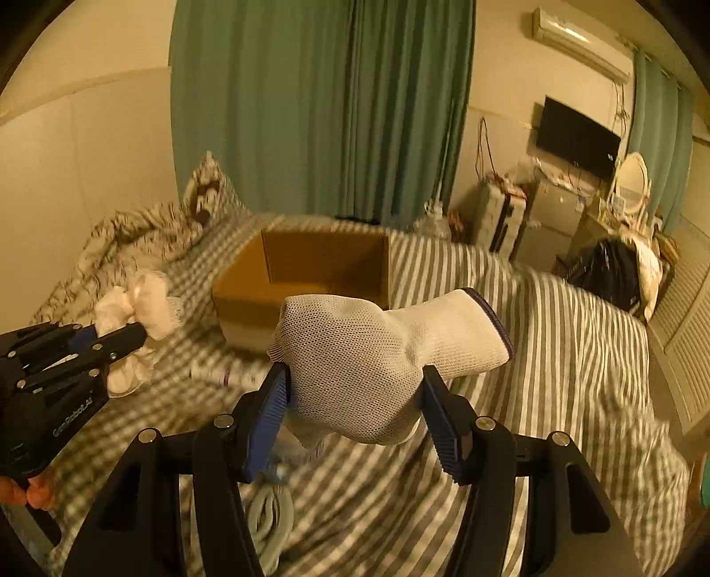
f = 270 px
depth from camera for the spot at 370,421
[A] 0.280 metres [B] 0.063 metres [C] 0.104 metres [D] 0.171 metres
[C] 0.104 metres
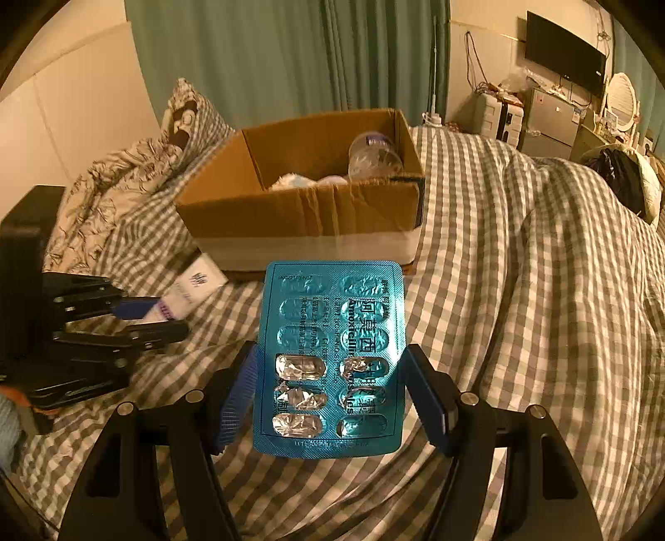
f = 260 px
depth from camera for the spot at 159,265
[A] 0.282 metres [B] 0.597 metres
[A] 0.282 metres
